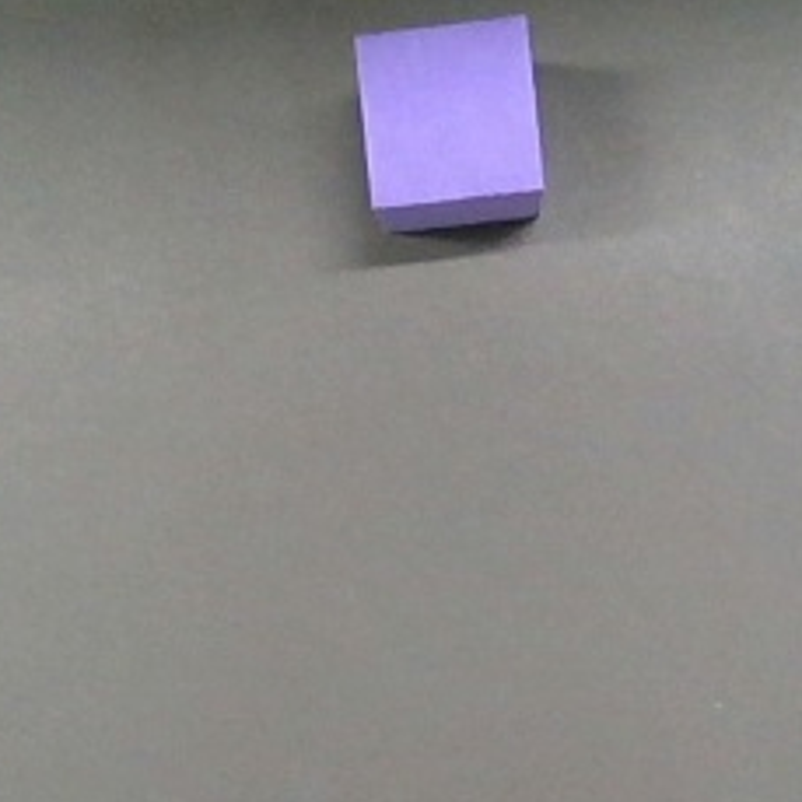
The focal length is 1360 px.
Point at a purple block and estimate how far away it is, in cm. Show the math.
Pixel: (446, 92)
Endpoints: (367, 134), (537, 115)
Size in pixels = √((537 − 367)² + (134 − 115)²) = 171 px
Real size ≈ 6.0 cm
Depth = focal length × real size ÷ size in pixels = 1360 × 6.0 ÷ 171 = 47.7 cm
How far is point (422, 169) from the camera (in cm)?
48.0
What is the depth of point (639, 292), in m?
0.54
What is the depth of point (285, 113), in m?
0.53
